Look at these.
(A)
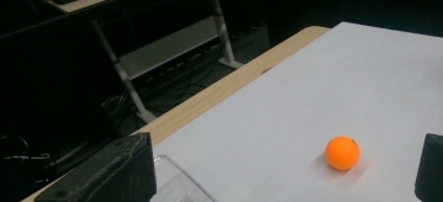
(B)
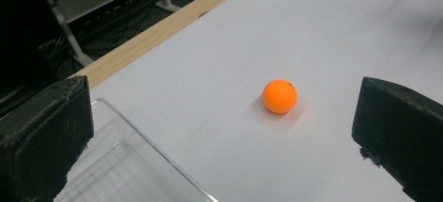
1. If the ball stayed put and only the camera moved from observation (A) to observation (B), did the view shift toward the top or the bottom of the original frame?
the bottom
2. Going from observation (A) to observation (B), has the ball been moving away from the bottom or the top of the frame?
the bottom
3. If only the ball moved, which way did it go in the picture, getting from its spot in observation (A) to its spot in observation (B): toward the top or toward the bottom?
toward the top
